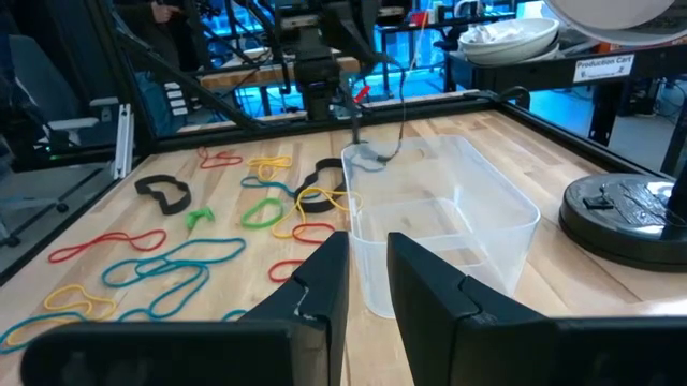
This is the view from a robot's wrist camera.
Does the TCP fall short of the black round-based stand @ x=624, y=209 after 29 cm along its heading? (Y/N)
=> N
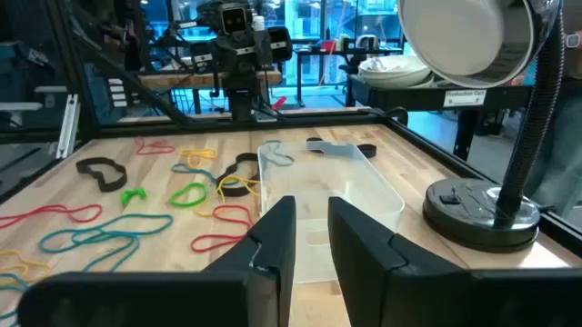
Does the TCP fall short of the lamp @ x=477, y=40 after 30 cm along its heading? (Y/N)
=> N
